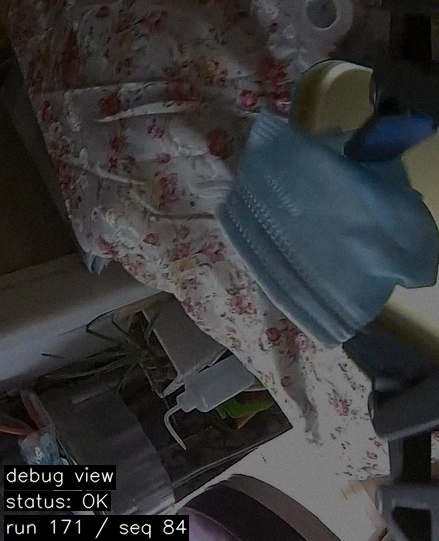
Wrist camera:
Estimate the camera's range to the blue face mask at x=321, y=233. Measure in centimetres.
Roughly 11.6 centimeters
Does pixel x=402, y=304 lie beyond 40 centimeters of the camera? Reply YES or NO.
NO
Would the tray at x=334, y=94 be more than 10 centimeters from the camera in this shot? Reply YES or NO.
YES
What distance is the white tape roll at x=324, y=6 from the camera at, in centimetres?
Roughly 25.4 centimeters
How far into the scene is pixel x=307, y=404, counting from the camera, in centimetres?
Roughly 43.4 centimeters
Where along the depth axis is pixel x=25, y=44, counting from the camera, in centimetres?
Roughly 43.5 centimeters
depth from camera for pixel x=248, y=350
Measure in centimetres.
Roughly 49.0 centimeters
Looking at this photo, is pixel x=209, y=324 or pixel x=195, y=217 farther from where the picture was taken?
Pixel x=209, y=324
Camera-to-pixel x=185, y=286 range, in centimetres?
Roughly 43.7 centimeters
